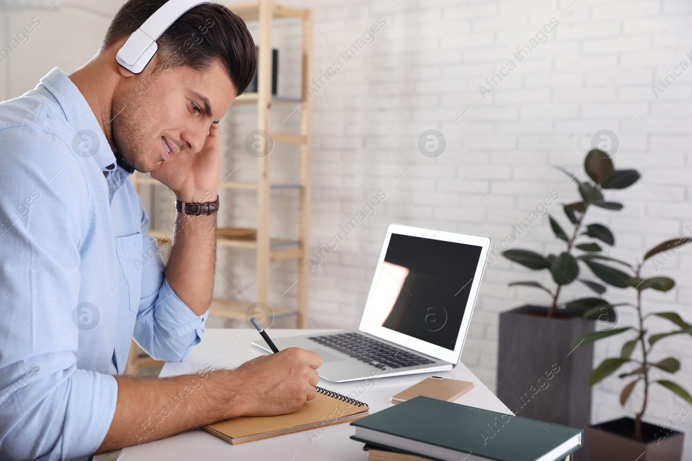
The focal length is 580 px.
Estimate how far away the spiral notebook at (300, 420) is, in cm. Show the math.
Edges: (203, 430), (357, 400)
True size ≈ 24.6 cm
Apparent size = √((357 - 203)² + (430 - 400)²) = 157 px
Distance = focal length × true size / apparent size = 580 × 24.6 / 157 = 90.9 cm
